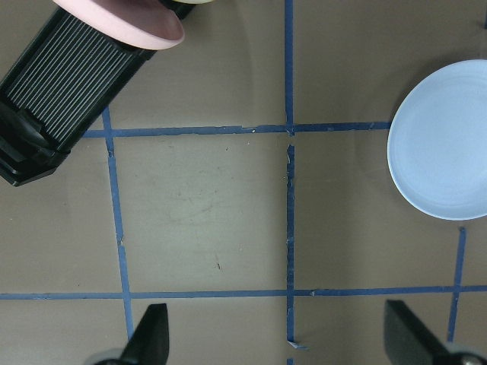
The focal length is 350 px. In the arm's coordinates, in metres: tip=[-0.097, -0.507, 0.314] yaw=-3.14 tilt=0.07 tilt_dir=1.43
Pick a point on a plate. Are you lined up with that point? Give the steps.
Plate: at (437, 144)
Spot straight below the gripper: (258, 181)
Gap right in the picture: about 0.234 m
Gap up in the picture: about 0.048 m
Picture right, in the arm's axes = (cos(yaw), sin(yaw)) = (cos(-3.14), sin(-3.14)) = (-1.000, -0.002)
Picture up, in the arm's axes = (-sin(yaw), cos(yaw)) = (0.002, -1.000)
Move = gap right * picture right + gap up * picture up = 0.234 * (-1.000, -0.002) + 0.048 * (0.002, -1.000) = (-0.234, -0.048) m
New position = tip + move = (-0.097, -0.507) + (-0.234, -0.048) = (-0.331, -0.555) m
Distance to move = sqrt((-0.234)^2 + (-0.048)^2) = 0.239 m
Lined up (within 0.02 m)? 0.239 >= 0.02, so no
